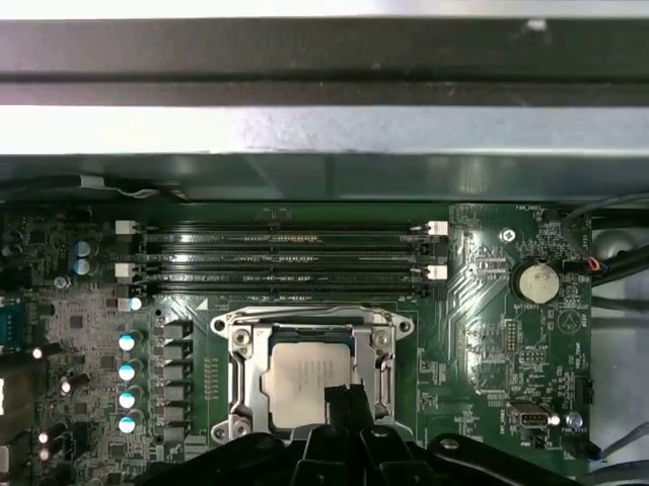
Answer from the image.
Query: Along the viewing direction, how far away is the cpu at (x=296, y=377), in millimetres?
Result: 197 mm
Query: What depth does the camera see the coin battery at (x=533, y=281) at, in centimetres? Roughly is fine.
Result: 20 cm
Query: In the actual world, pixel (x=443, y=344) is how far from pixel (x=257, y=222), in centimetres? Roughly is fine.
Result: 11 cm
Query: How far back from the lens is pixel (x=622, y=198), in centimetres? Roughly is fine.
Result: 17 cm
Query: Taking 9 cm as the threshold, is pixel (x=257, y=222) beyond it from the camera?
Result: Yes
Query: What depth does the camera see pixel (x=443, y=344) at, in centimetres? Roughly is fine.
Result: 20 cm
